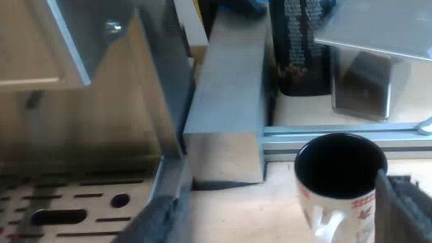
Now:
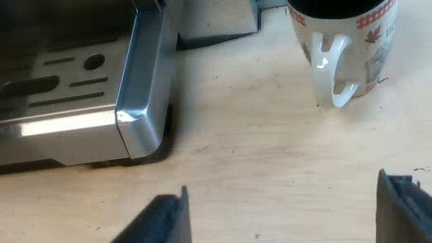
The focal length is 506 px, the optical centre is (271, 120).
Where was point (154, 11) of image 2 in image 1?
[176, 158]
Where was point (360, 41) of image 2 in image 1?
[353, 217]
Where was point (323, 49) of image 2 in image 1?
[322, 222]
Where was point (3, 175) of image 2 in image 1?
out of view
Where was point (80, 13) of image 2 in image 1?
[112, 153]
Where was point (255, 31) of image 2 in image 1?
[261, 181]
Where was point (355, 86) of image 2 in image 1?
out of view
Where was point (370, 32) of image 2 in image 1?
[362, 211]
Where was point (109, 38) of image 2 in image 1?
[135, 179]
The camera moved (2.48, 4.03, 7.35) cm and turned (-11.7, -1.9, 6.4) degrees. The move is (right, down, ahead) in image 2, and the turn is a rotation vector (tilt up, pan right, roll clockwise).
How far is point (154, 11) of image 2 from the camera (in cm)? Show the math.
Match in image 1: (176, 158)
Lens distortion: small
Corrected for the turn = (176, 158) rotated by (11.7, 1.9, -6.4) degrees = (192, 64)
Disparity in y = 64 - 11 = 53 px
Pixels from centre = 64 - 120 = -56 px
Depth = (focal length × move down - pixels from centre × move ahead) / disparity = (506 × 4.03 - (-56) × 7.35) / 53 = (2039.18 - (-411.6)) / 53 = 2450.78 / 53 = 46.2 cm
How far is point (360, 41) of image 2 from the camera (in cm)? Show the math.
Match in image 1: (353, 217)
Lens distortion: small
Corrected for the turn = (353, 217) rotated by (11.7, 1.9, -6.4) degrees = (373, 102)
Disparity in y = 102 - 41 = 61 px
Pixels from centre = 102 - 120 = -18 px
Depth = (focal length × move down - pixels from centre × move ahead) / disparity = (506 × 4.03 - (-18) × 7.35) / 61 = (2039.18 - (-132.3)) / 61 = 2171.48 / 61 = 35.6 cm
